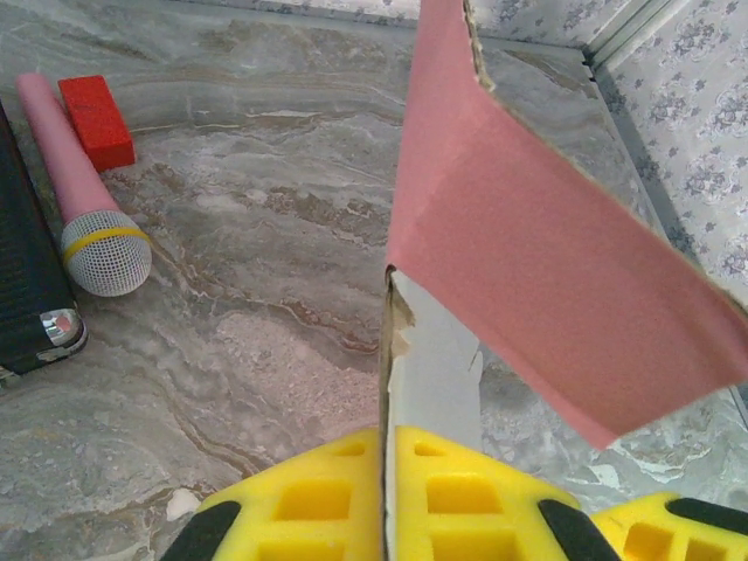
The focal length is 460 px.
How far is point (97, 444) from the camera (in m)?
0.285
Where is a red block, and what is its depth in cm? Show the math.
Position in the image: (95, 113)
Edges: (76, 131), (119, 111)
Size in the image = sqrt((119 - 76)^2 + (131 - 111)^2) = 47 px
True size ≈ 3.2 cm
Distance from the camera = focal length * true size / size in the image = 460 * 3.2 / 47 = 31.3 cm
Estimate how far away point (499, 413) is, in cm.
40.2
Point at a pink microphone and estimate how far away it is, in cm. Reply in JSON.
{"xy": [108, 257], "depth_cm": 28.1}
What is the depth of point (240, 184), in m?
0.383
